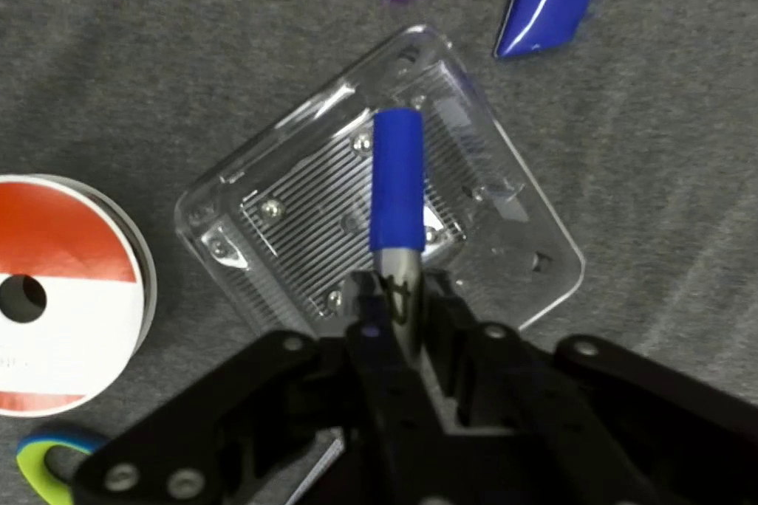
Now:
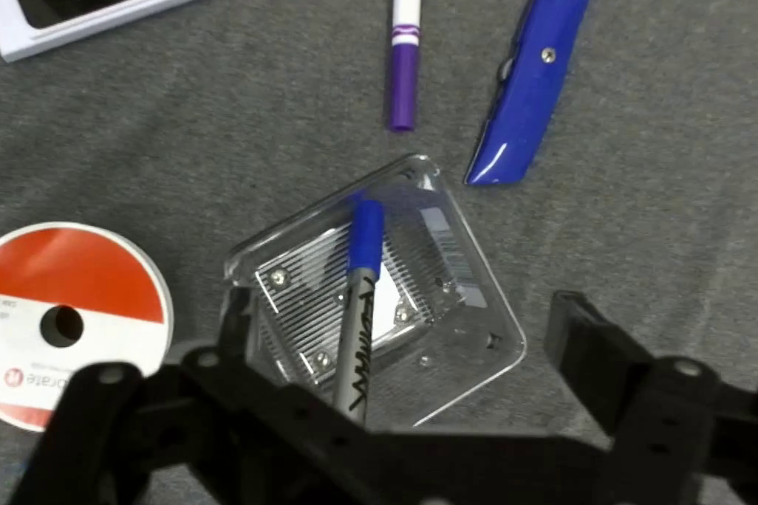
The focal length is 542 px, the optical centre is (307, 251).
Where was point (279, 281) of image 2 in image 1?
[273, 214]
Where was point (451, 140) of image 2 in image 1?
[474, 0]
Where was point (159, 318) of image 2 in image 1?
[131, 276]
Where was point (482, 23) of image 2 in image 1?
out of view
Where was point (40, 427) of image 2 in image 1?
[21, 412]
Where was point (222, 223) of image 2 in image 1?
[195, 150]
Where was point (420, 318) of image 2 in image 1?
[448, 236]
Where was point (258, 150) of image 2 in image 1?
[225, 52]
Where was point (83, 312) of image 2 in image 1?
[42, 280]
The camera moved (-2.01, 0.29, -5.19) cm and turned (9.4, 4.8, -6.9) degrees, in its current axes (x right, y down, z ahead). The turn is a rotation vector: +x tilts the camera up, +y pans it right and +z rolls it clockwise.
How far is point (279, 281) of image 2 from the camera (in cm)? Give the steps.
Same point in image 1: (273, 214)
Lens distortion: small
Corrected for the turn = (273, 214) rotated by (-9.4, -4.8, 6.9) degrees = (226, 296)
Disparity in x = 226 − 279 = -53 px
Pixels from centre = 226 − 307 = -81 px
Depth = (focal length × move right − pixels from centre × move ahead) / disparity = (542 × (-2.01) − (-81) × (-5.19)) / (-53) = (-1089.42 − 420.39) / (-53) = -1509.81 / (-53) = 28.5 cm
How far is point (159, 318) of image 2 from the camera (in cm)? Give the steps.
Same point in image 1: (131, 276)
Lens distortion: small
Corrected for the turn = (131, 276) rotated by (-9.4, -4.8, 6.9) degrees = (68, 343)
Disparity in x = 68 − 159 = -91 px
Pixels from centre = 68 − 307 = -239 px
Depth = (focal length × move right − pixels from centre × move ahead) / disparity = (542 × (-2.01) − (-239) × (-5.19)) / (-91) = (-1089.42 − 1240.41) / (-91) = -2329.83 / (-91) = 25.6 cm
